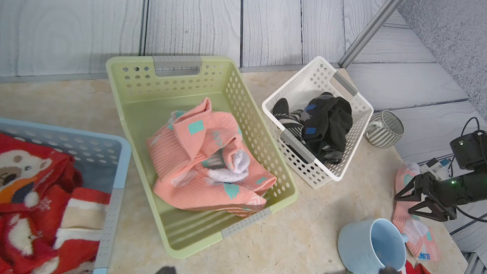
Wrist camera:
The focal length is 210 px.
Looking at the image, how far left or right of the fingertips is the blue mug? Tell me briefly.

About 16.4 centimeters to the right.

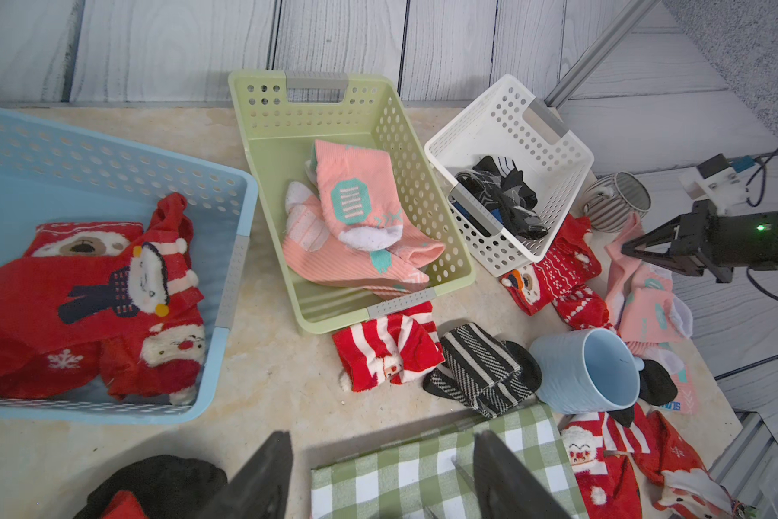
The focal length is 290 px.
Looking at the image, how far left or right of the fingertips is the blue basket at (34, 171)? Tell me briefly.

About 33.2 centimeters to the left.

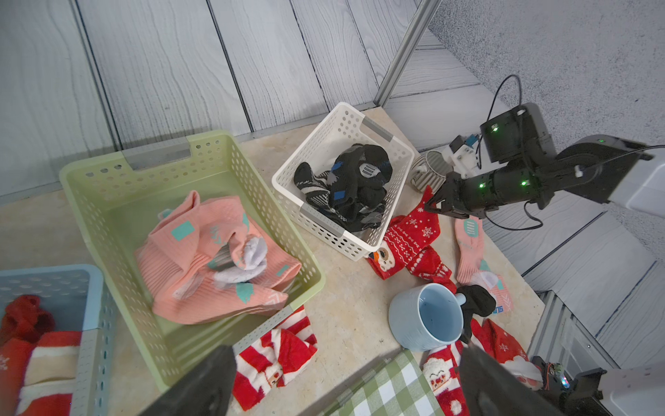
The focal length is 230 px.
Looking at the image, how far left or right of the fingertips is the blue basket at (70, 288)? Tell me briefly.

About 30.8 centimeters to the left.

